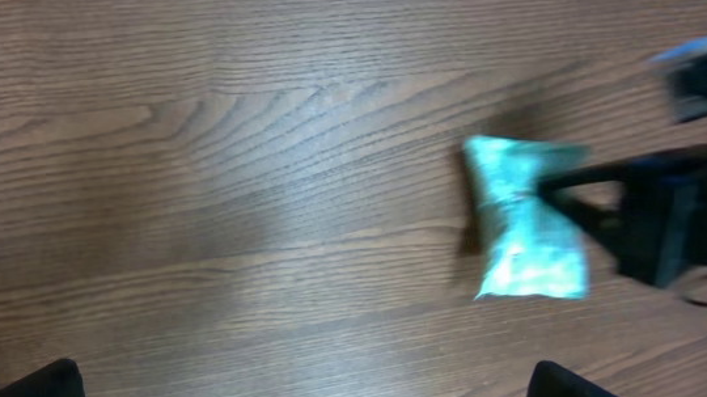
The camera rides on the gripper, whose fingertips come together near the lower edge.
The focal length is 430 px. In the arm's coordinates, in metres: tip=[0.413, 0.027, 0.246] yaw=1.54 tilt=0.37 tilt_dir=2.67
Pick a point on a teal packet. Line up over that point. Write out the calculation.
Teal packet: pixel (530, 243)
Going straight down, the gripper lands at: (245, 236)
Gap right in the image ≈ 0.225 m
Gap up in the image ≈ -0.002 m
Image right, in the arm's axes = (cos(yaw), sin(yaw)) = (cos(1.54), sin(1.54)) = (0.031, 1.000)
Image up, in the arm's axes = (-sin(yaw), cos(yaw)) = (-1.000, 0.031)
Move = gap right · image right + gap up · image up = 0.225 · (0.031, 1.000) + (-0.002) · (-1.000, 0.031) = (0.009, 0.225) m
Target = tip + move = (0.413, 0.027) + (0.009, 0.225) = (0.422, 0.252) m
Distance to move = √(0.009² + 0.225²) = 0.225 m
Lined up before the move (within 0.02 m)? 0.225 ≥ 0.02, so no
